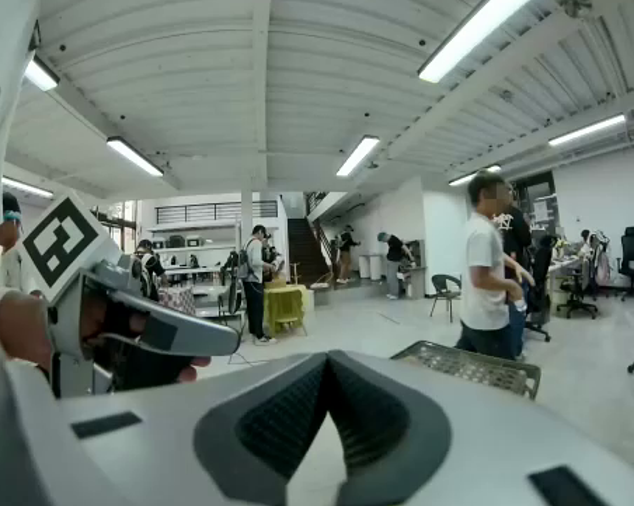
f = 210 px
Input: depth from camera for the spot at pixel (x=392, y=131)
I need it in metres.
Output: 2.652 m.
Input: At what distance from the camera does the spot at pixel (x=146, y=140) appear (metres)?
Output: 2.247 m.
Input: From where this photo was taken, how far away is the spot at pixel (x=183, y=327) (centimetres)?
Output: 13.8 cm.
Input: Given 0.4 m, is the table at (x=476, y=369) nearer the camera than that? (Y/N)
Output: N.
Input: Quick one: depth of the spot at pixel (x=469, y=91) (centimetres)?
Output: 152.1 cm.
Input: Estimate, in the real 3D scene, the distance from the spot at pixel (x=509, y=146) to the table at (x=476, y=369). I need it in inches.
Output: 159.2 in.
